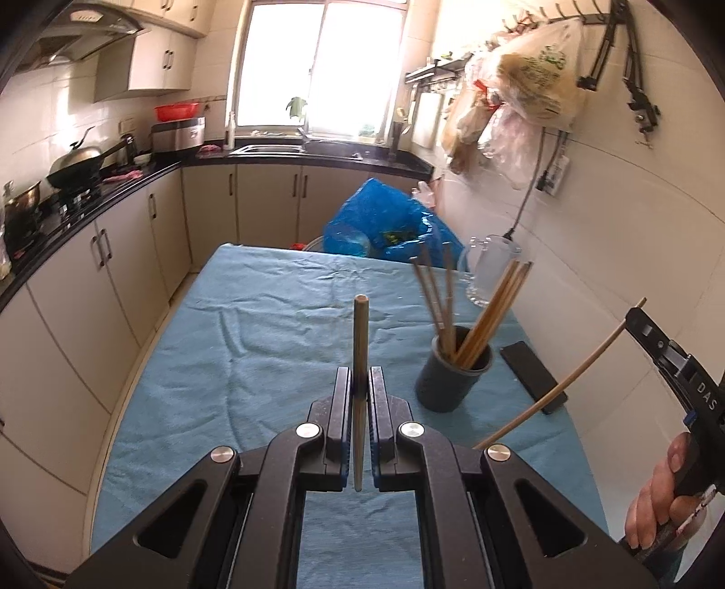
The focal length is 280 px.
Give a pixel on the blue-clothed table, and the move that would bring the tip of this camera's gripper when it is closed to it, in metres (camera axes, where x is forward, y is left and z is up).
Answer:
(254,345), offset (0.271, 0.161, -0.029)

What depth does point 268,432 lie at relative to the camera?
0.30 meters

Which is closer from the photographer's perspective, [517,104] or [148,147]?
[517,104]

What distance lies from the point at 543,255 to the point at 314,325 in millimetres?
610

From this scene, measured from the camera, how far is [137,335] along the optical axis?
1015 mm

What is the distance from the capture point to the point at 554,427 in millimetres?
349

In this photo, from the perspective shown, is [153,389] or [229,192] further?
[229,192]

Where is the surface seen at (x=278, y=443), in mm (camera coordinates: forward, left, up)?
(71, 23, -41)

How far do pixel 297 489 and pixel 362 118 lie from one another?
84.75 inches

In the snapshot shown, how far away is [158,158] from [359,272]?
4.895ft

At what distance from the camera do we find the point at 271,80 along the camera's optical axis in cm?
145.6

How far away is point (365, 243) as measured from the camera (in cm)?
88.3

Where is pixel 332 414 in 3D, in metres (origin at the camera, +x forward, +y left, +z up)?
(0.087, 0.009, -0.037)

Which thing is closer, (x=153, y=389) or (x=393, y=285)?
(x=153, y=389)

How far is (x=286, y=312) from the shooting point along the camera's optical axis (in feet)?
1.55

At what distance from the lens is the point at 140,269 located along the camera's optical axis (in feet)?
3.33

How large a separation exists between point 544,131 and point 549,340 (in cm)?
57.0

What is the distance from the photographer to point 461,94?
882 mm
